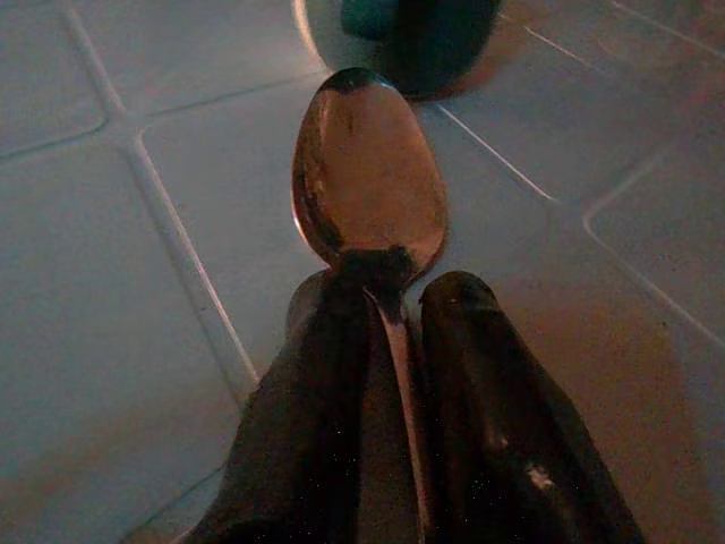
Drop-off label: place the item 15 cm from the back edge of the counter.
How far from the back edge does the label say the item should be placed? 15 cm
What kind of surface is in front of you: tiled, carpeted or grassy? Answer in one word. Tiled
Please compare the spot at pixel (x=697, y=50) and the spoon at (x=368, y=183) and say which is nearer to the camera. spoon at (x=368, y=183)
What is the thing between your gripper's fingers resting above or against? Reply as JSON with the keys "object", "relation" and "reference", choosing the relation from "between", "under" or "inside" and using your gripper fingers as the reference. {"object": "spoon", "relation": "between", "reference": "gripper fingers"}
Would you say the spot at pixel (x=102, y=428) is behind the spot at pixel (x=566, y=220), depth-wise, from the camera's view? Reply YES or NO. NO
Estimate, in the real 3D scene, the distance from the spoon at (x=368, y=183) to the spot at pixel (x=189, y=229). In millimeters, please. 48
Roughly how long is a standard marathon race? About 42 kilometres
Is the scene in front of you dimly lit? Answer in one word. Yes
